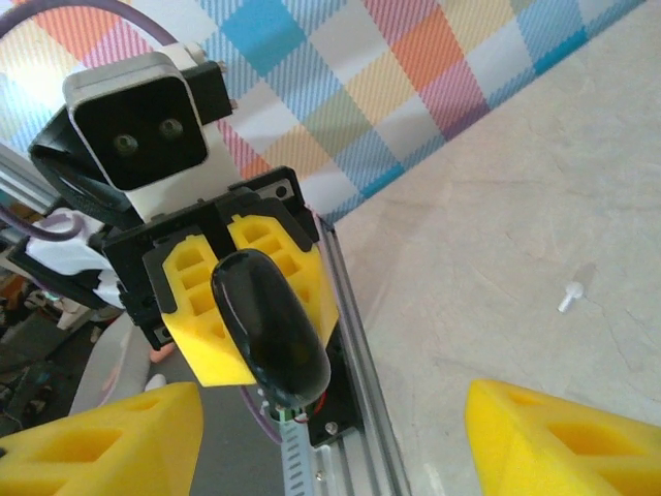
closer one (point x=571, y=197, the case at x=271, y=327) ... the case at x=271, y=327
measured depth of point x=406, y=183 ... 656mm
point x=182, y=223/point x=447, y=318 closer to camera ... point x=182, y=223
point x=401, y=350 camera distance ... 476mm
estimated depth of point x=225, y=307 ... 115mm
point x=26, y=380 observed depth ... 2949mm
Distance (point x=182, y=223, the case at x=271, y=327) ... 92mm
